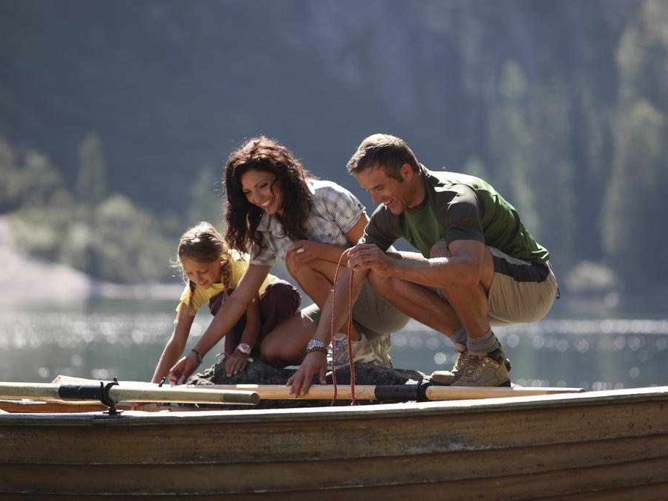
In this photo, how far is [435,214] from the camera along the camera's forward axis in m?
9.97

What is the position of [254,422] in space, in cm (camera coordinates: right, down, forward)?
(-32, 70, 841)

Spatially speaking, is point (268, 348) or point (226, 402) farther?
point (268, 348)

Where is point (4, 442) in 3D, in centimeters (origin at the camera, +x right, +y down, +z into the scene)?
(-141, 82, 888)

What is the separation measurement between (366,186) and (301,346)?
8.72 feet

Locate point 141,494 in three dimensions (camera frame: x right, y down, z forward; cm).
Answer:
(-82, 103, 877)

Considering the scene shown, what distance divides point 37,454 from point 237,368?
344 cm

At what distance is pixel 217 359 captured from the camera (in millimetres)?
13491

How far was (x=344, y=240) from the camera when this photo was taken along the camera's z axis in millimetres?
11906

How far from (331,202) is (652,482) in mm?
3651

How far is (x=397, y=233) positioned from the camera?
1079cm

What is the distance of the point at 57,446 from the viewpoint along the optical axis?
880 centimetres

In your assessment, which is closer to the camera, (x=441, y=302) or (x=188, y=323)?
(x=441, y=302)

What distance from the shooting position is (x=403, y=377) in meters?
11.9

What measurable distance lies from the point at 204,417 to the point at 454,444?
3.33 ft

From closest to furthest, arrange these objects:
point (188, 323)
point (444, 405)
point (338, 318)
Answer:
point (444, 405)
point (338, 318)
point (188, 323)

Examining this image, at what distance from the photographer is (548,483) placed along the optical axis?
8556mm

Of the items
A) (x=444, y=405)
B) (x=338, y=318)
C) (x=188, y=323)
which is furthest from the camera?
(x=188, y=323)

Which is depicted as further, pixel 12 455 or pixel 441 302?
pixel 441 302

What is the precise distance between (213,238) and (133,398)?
3.35 meters

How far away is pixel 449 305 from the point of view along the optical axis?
10798 mm

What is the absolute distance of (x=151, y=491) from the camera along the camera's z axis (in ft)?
28.7

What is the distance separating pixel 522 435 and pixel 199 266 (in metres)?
4.26
